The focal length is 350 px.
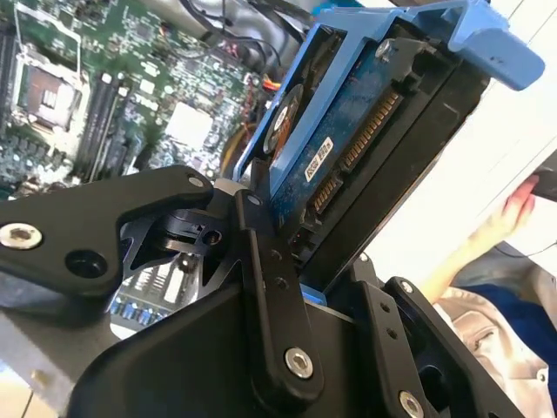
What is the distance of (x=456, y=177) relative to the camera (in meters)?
0.495

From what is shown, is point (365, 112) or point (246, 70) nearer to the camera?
point (365, 112)

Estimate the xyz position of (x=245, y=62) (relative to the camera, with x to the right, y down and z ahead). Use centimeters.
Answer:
(-3.6, -16.7, 39.6)

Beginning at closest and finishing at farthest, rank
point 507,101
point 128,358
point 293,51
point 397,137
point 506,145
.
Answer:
point 128,358 → point 397,137 → point 293,51 → point 507,101 → point 506,145

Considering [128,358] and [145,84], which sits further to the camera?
[145,84]

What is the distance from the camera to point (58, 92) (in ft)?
1.314

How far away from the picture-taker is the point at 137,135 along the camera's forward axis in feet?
1.411

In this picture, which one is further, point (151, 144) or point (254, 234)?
point (151, 144)

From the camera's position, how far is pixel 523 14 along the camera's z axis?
37.0 centimetres

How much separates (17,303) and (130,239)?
3.4 cm

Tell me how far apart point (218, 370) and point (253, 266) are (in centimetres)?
2.6

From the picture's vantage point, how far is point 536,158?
18.90 inches

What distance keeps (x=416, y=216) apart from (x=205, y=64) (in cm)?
37.2

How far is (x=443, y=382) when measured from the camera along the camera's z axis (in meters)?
0.092

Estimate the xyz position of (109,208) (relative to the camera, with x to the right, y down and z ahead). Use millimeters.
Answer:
(-40, 0, 81)

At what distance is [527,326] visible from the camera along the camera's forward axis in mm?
858

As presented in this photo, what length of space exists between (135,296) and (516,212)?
66.3 cm

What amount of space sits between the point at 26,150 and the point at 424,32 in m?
0.500

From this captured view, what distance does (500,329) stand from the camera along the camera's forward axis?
824mm

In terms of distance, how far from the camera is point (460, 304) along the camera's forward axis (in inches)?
34.21

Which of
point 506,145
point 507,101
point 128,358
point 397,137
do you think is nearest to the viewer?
point 128,358

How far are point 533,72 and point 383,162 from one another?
0.039m

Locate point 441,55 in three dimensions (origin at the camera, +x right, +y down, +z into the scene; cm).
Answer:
(4.1, -3.7, 8.4)
